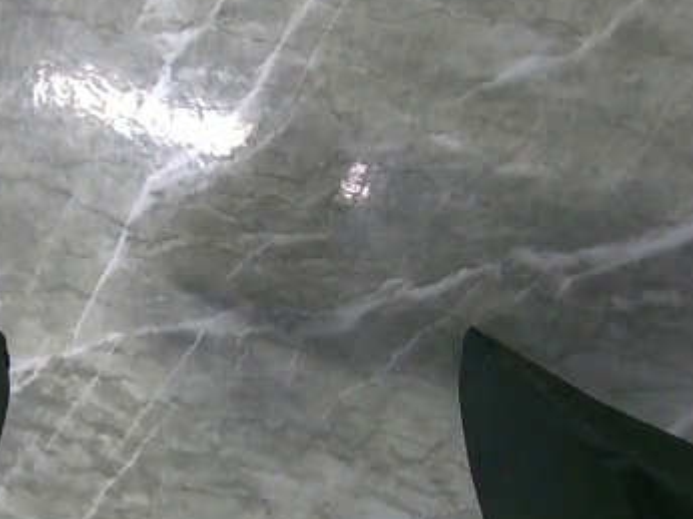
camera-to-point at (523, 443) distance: 4.5 inches
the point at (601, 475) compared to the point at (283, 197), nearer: The point at (601, 475)
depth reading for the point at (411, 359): 6.2 inches
